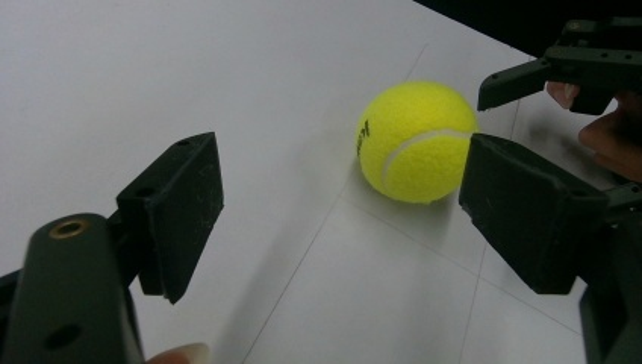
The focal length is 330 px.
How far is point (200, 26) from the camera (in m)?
0.247
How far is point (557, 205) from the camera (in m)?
0.070
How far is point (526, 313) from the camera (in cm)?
18.3
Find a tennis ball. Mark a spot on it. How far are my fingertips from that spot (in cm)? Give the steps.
Where the fingertips would meet: at (335, 167), depth ~ 10.8 cm
Tennis ball: at (418, 125), depth ~ 15.6 cm
Ahead = object depth - fingertip depth = 15.6 - 10.8 = 4.8 cm
Right of the fingertips ~ 4.2 cm
Down from the fingertips ~ -2.2 cm
Distance = sqrt(ahead**2 + right**2 + down**2) = sqrt(4.8**2 + 4.2**2 + (-2.2)**2) = 6.7 cm
